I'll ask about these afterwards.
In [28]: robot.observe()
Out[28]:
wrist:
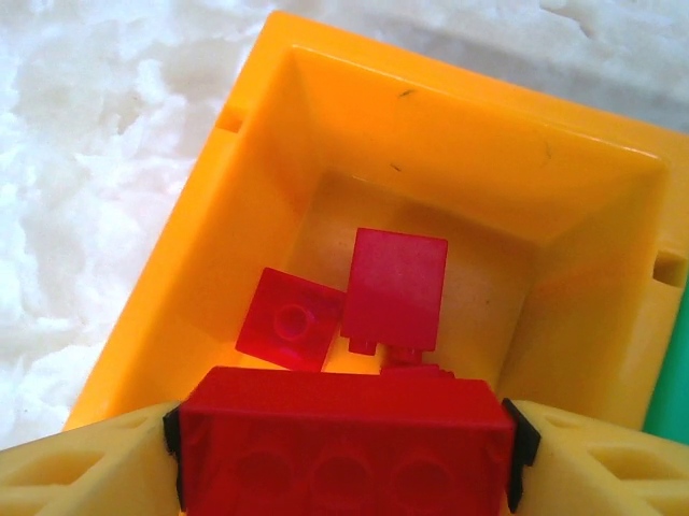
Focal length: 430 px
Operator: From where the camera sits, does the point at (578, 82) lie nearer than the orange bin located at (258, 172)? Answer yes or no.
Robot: No
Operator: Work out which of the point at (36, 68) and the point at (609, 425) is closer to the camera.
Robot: The point at (609, 425)
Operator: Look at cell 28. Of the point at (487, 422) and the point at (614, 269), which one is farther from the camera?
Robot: The point at (614, 269)
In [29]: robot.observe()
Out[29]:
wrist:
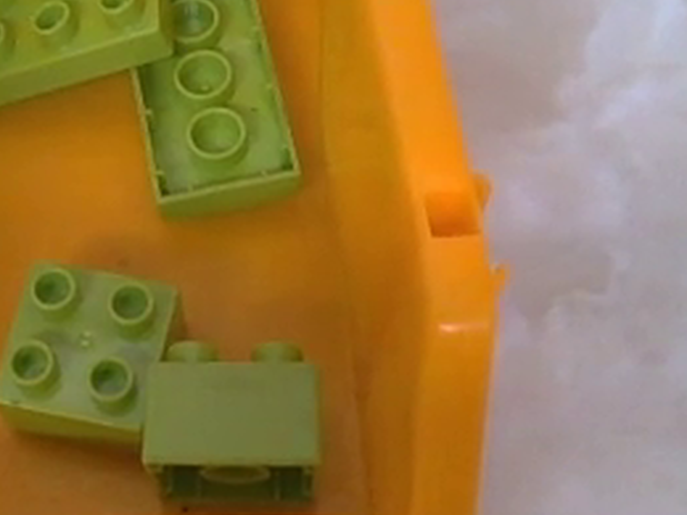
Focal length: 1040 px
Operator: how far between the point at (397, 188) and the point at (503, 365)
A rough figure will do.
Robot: Approximately 3 inches
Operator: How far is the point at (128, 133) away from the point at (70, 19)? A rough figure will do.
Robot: Approximately 1 inch
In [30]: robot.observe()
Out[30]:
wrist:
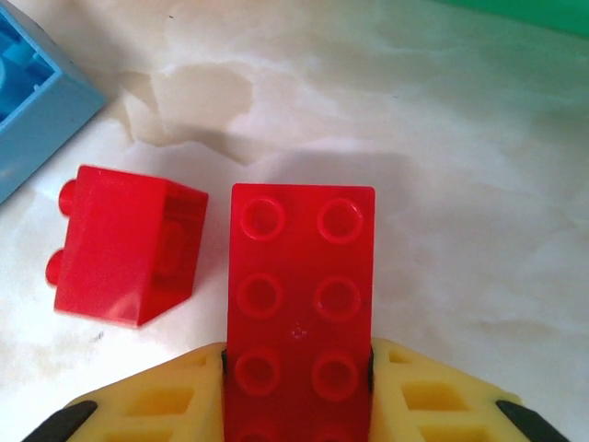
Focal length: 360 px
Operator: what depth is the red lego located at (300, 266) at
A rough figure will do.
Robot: Approximately 3 inches
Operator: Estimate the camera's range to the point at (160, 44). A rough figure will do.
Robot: Approximately 4 inches
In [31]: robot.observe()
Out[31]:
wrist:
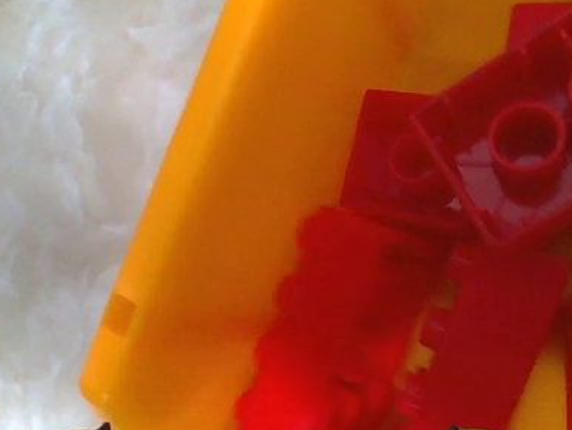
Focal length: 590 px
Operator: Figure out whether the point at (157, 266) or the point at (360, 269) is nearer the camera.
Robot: The point at (157, 266)
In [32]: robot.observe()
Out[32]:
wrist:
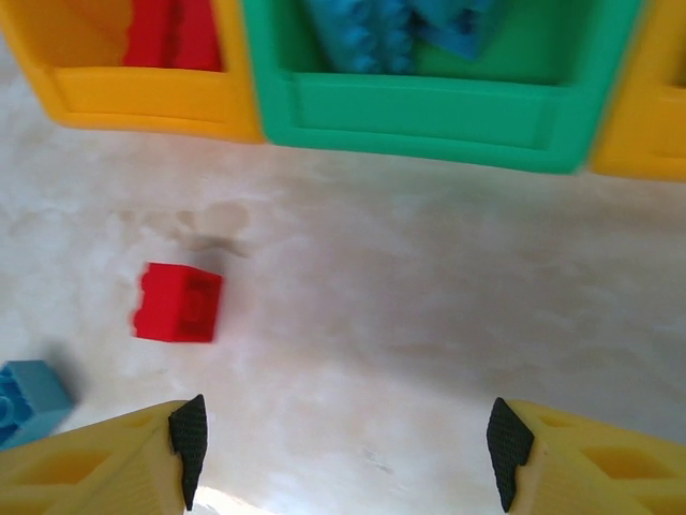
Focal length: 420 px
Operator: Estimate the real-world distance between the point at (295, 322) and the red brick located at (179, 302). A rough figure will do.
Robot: Approximately 2 inches
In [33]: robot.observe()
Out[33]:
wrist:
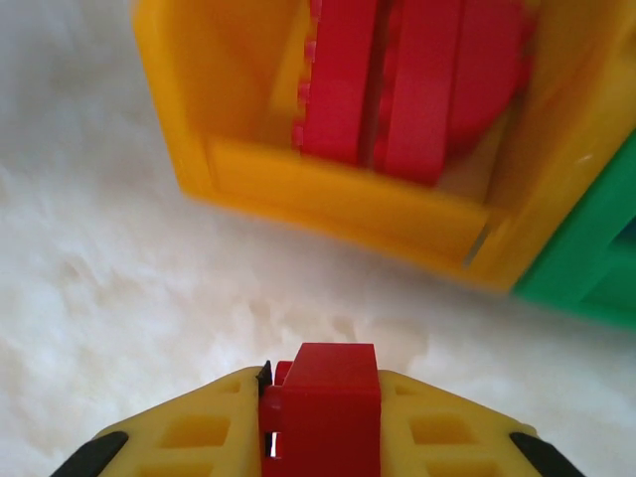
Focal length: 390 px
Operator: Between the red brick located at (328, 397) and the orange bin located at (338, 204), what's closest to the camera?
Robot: The red brick
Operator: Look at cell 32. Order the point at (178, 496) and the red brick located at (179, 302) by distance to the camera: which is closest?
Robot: The point at (178, 496)
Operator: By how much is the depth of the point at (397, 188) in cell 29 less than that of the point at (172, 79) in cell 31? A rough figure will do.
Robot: 2 inches
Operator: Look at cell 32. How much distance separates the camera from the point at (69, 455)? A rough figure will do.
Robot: Approximately 3 inches
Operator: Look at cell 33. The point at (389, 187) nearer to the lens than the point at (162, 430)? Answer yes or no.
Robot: No
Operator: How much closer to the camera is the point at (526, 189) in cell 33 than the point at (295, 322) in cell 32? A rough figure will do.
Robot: 3 inches
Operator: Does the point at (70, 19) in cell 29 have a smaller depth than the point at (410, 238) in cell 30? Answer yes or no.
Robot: No
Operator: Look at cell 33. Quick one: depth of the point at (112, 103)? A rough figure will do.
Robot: Approximately 7 inches
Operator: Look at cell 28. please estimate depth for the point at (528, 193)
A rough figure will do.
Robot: Approximately 5 inches
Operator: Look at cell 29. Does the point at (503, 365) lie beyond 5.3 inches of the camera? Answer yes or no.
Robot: Yes
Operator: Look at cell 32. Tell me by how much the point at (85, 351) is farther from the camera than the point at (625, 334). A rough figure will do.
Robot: Approximately 2 inches
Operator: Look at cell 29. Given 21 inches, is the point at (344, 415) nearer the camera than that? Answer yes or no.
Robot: Yes
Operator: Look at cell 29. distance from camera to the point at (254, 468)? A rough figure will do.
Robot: Approximately 8 inches
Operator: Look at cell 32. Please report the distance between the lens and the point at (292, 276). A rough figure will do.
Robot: Approximately 8 inches
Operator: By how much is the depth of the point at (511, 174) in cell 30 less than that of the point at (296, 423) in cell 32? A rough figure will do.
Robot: 3 inches
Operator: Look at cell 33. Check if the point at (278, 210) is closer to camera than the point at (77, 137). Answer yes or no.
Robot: Yes
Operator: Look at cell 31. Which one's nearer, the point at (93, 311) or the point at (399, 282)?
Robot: The point at (399, 282)
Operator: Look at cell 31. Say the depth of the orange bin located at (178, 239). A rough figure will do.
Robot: Approximately 4 inches
